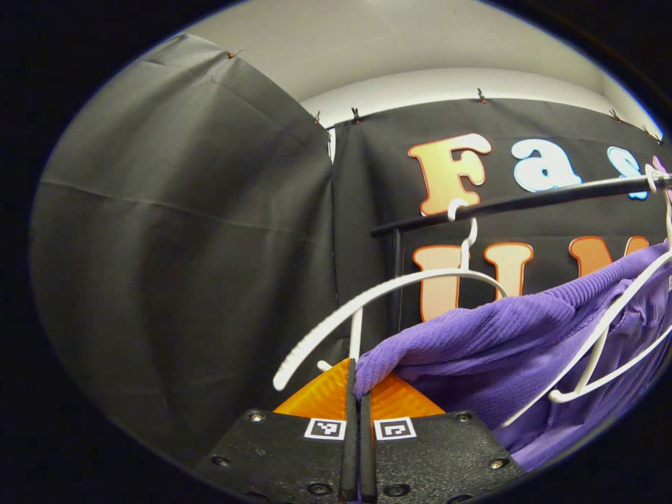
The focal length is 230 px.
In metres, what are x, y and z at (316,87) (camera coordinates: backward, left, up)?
(-1.640, 0.256, 1.834)

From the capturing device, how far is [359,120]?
2.762ft

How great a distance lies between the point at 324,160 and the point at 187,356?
2.857ft

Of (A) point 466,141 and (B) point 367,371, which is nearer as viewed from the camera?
(B) point 367,371

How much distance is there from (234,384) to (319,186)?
0.75 metres

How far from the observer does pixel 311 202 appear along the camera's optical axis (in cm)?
74.0

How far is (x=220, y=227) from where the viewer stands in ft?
1.42

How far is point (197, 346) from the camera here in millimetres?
331

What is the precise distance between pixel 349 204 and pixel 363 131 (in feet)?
1.26

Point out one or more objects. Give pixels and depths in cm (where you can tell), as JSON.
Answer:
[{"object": "purple ribbed garment", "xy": [495, 336], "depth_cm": 9.1}, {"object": "white hanger", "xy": [621, 329]}, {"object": "black rail", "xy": [530, 201], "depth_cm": 16.0}]

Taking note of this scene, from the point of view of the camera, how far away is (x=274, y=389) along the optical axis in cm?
45.8

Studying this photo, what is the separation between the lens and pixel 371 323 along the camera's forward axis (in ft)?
2.25

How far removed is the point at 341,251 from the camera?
779 mm

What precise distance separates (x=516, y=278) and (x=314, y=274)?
0.59m

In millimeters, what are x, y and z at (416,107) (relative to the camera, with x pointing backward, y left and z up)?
(-684, -303, 671)

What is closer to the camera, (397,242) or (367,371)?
(367,371)

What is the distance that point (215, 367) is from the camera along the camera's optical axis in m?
0.35

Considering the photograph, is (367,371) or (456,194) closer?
(367,371)
